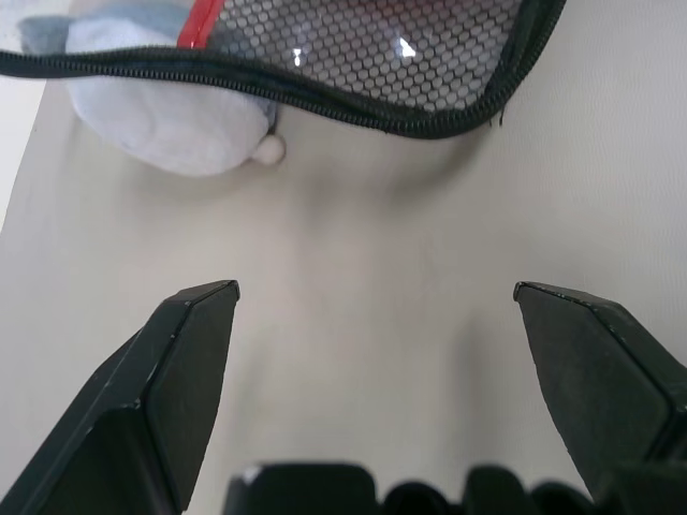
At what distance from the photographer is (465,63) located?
13.8cm

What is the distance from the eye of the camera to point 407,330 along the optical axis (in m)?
0.147

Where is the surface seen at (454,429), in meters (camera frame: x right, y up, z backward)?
(0.033, -0.051, -0.127)

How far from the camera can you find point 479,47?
137 millimetres

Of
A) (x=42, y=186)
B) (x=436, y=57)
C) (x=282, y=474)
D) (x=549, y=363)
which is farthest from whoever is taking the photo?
(x=42, y=186)

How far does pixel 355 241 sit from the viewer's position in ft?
0.547

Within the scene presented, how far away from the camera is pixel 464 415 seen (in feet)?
0.411

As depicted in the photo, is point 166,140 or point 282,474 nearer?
point 282,474

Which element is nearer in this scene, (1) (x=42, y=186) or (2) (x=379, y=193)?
(2) (x=379, y=193)

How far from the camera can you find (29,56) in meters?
0.137

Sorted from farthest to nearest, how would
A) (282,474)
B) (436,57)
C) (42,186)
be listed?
(42,186) > (436,57) > (282,474)

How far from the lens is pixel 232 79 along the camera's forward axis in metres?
0.132

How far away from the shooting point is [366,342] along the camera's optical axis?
0.509ft

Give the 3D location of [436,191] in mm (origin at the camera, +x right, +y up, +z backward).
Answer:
(33, 24, -150)

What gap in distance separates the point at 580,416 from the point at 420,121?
0.084 m

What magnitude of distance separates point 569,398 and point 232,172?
0.182 meters

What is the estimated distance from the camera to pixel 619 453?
6.7 cm

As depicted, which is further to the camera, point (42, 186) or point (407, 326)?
point (42, 186)

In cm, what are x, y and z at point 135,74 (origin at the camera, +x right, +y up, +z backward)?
(-6.8, 6.0, -13.6)

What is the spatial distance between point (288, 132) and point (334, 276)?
0.075 metres

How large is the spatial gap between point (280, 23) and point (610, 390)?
0.496ft

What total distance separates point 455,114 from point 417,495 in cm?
10.0

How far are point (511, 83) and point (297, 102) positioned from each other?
62 mm
